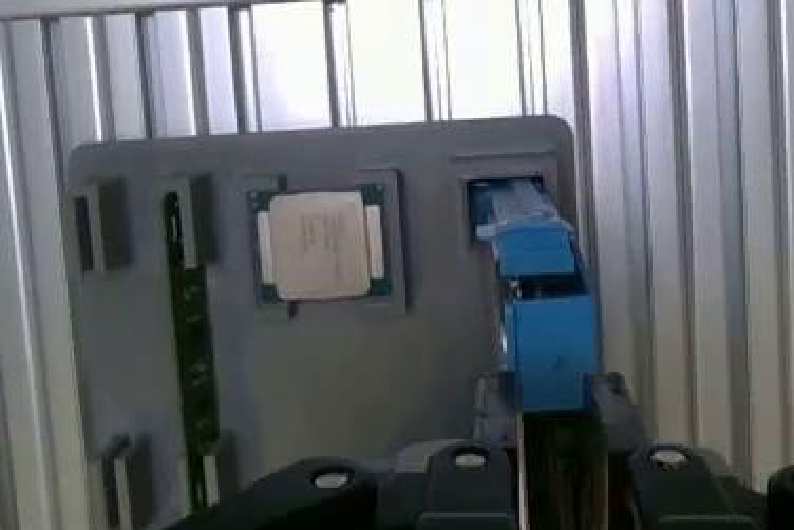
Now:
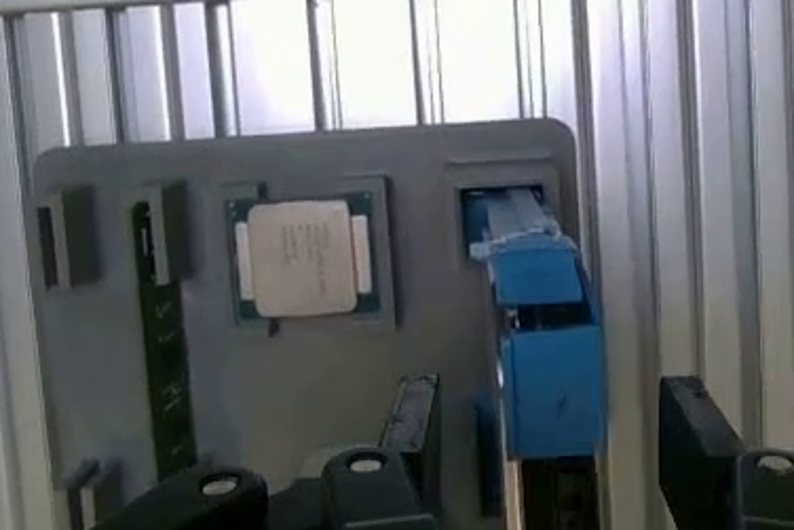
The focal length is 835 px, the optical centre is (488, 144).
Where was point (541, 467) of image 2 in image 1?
[540, 420]
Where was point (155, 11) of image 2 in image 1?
[181, 15]
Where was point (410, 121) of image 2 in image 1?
[420, 118]
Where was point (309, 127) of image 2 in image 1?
[325, 123]
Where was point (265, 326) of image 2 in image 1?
[284, 308]
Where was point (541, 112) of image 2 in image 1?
[542, 110]
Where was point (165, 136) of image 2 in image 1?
[191, 131]
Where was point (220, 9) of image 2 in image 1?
[242, 13]
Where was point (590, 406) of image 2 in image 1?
[583, 365]
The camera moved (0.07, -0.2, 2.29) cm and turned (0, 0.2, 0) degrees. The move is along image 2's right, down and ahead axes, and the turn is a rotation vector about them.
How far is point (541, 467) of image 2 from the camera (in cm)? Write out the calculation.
Match in image 1: (540, 420)
Lens distortion: small
With the camera's turn undone = (540, 420) rotated by (0, -0.2, 0) degrees = (537, 420)
Shift in y = 420 - 467 = -47 px
Pixels from centre = 420 - 144 = 276 px
Depth = (focal length * move down - pixels from centre * move ahead) / shift = (835 * (-0.2) - 276 * 2.29) / (-47) = (-167 - 632.04) / (-47) = -799.04 / (-47) = 17.0 cm
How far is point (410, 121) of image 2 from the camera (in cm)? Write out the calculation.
Match in image 1: (420, 118)
Lens distortion: small
With the camera's turn undone = (420, 118) rotated by (0, -0.2, 0) degrees = (417, 118)
Shift in x = 417 - 410 = 7 px, too small to triangulate
Depth by eye: about 31.8 cm
